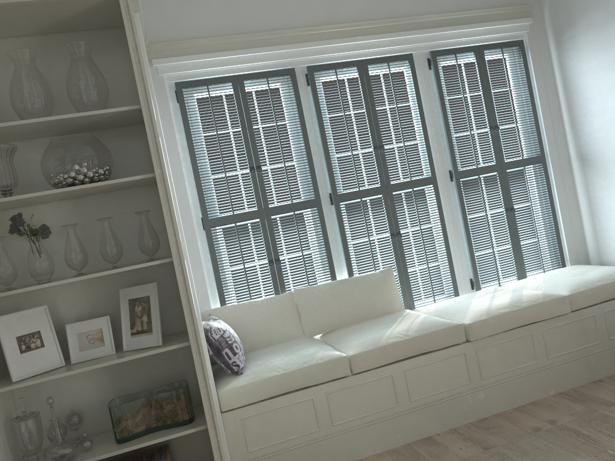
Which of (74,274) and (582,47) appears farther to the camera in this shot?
(582,47)

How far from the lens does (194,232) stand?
12.1ft

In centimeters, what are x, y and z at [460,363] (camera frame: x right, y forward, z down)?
(95, 332, 83)

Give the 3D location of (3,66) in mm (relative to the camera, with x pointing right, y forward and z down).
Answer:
(-1515, 2658, -820)

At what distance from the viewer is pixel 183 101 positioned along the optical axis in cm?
366

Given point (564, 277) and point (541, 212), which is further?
point (541, 212)

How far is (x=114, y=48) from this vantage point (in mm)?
2796

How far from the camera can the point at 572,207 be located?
4.48 m

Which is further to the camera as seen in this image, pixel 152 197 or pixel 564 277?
pixel 564 277

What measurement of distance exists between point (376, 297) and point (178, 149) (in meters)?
1.74

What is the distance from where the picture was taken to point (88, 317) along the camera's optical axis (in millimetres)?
2727

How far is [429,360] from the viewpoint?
129 inches

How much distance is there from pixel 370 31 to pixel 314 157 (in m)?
1.07

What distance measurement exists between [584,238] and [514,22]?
74.4 inches

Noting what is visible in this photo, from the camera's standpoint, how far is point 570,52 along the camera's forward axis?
4248mm

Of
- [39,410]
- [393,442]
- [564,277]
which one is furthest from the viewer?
[564,277]

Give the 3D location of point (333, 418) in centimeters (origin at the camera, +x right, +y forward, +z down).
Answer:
(15, 310, 109)

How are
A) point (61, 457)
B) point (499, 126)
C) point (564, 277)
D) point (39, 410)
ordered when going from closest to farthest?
point (61, 457) < point (39, 410) < point (564, 277) < point (499, 126)

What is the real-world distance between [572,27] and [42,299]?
4.20m

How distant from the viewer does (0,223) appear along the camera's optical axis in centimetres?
263

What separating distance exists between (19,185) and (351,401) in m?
2.15

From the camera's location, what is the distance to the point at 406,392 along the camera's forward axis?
10.6ft

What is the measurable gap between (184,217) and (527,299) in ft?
7.74
